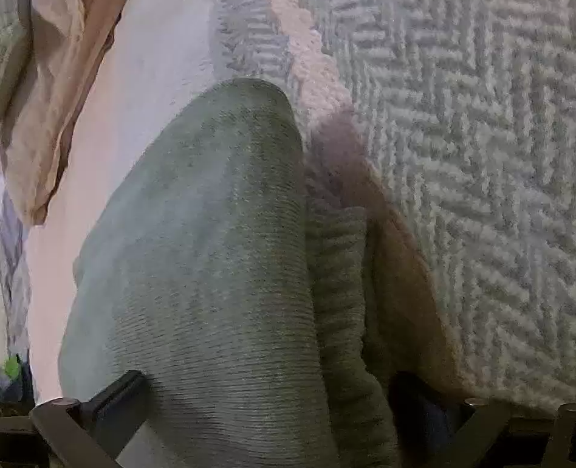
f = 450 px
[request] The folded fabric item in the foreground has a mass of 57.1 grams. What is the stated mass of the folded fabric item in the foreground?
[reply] The stated mass of the folded fabric item is 57.1 grams.
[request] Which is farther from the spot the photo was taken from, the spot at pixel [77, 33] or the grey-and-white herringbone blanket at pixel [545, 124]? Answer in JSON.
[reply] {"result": "spot at pixel [77, 33]"}
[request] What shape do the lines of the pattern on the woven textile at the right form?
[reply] Zigzags, or repeated V shapes
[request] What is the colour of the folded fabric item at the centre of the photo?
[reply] Greyish green
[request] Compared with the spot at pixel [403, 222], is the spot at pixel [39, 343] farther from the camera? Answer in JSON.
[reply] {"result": true}
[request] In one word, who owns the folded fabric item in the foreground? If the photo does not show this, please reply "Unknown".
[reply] Unknown
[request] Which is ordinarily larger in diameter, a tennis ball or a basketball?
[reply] A basketball is ordinarily larger in diameter than a tennis ball.
